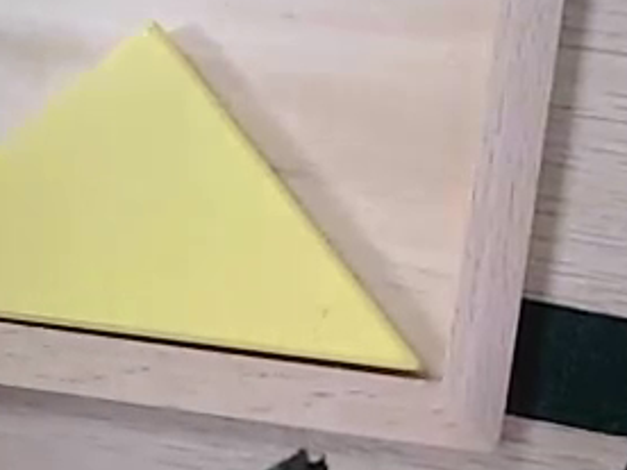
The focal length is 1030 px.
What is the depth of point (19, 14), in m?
0.170
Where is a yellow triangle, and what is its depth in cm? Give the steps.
Position in the image: (126, 214)
Edges: (120, 332), (160, 30)
Size in the image = √((160 − 120)² + (332 − 30)²) = 305 px
Real size ≈ 4.7 cm
Depth = focal length × real size / size in the image = 1030 × 4.7 / 305 = 15.9 cm
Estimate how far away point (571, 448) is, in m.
0.166
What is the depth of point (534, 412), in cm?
16.6
